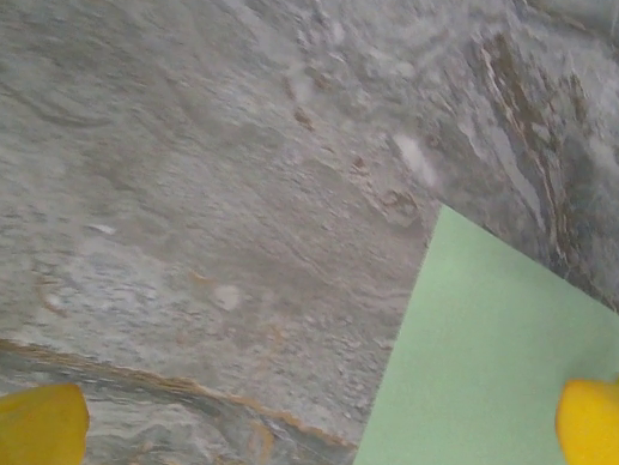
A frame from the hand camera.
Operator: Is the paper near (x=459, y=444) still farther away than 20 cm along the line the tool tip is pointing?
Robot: No
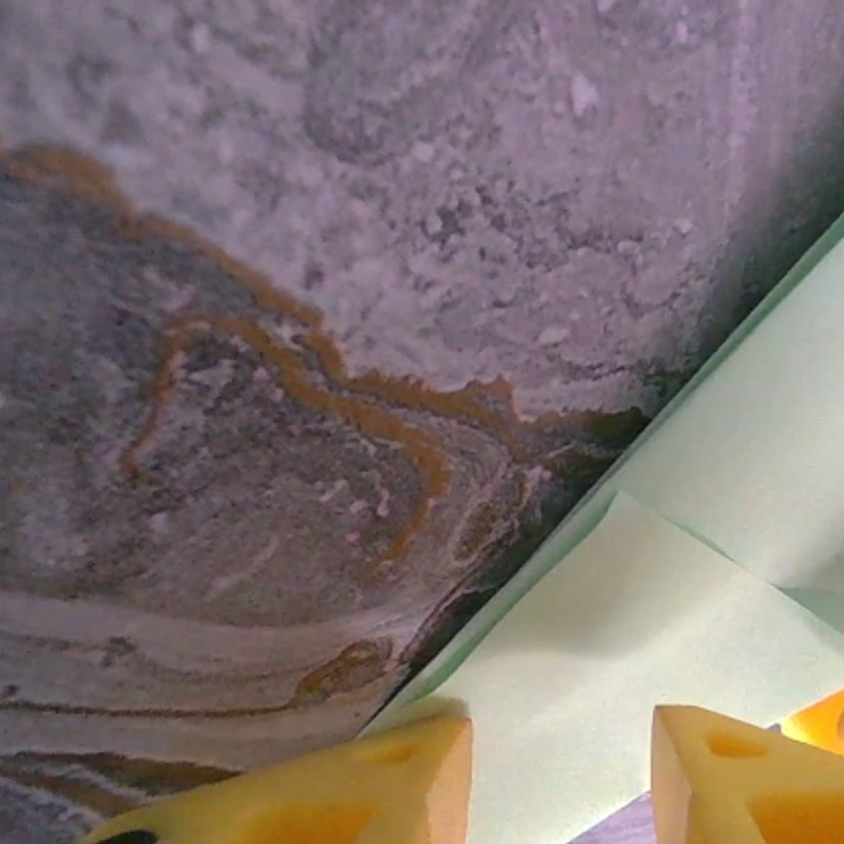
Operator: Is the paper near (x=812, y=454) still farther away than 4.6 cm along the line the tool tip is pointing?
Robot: No
